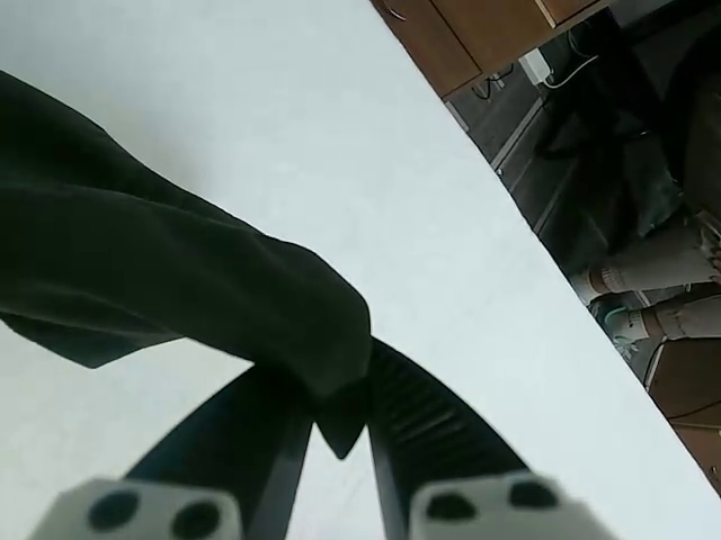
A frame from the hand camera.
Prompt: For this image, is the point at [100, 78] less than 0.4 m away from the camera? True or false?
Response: true

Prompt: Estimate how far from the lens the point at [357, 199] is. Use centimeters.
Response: about 29.2 cm

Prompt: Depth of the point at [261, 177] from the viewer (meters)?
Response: about 0.263 m

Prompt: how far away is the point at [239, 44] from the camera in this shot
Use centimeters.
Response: about 26.6 cm

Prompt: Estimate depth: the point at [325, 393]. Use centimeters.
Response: about 11.7 cm

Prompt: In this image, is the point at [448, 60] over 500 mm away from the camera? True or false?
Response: true

